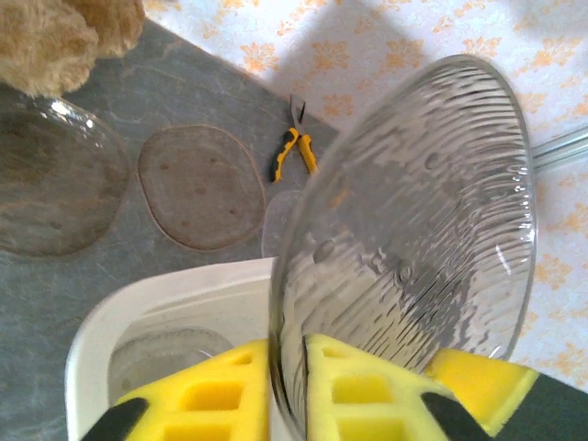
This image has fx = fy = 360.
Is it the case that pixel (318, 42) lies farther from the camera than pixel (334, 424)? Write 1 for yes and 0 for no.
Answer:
1
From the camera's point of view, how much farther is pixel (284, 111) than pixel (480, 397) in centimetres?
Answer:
39.6 centimeters
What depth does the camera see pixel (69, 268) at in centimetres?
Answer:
30.7 centimeters
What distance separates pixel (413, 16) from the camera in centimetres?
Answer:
42.2 centimeters
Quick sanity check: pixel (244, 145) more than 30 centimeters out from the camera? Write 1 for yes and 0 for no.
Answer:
1
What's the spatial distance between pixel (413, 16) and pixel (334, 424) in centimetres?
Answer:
47.6 centimeters
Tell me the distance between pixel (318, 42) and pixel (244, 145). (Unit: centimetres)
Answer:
16.1 centimeters
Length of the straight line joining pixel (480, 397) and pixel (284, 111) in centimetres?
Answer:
46.6 centimeters
